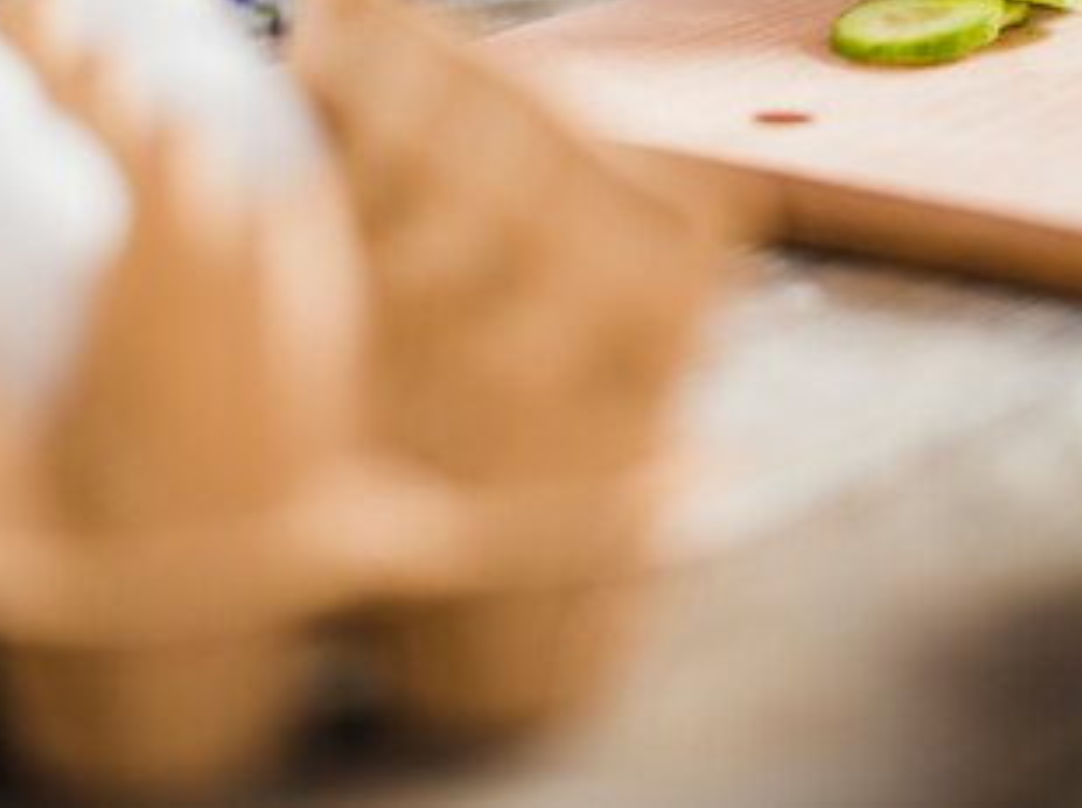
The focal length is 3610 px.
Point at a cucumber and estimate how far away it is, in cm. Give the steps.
Pixel: (919, 26)
Opposite edges: (831, 36), (1003, 15)
Apparent size = √((1003 − 831)² + (36 − 15)²) = 173 px
True size ≈ 4.7 cm
Depth = focal length × true size / apparent size = 3610 × 4.7 / 173 = 98.1 cm
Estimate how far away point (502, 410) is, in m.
0.64
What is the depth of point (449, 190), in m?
0.68
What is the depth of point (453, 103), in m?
0.69
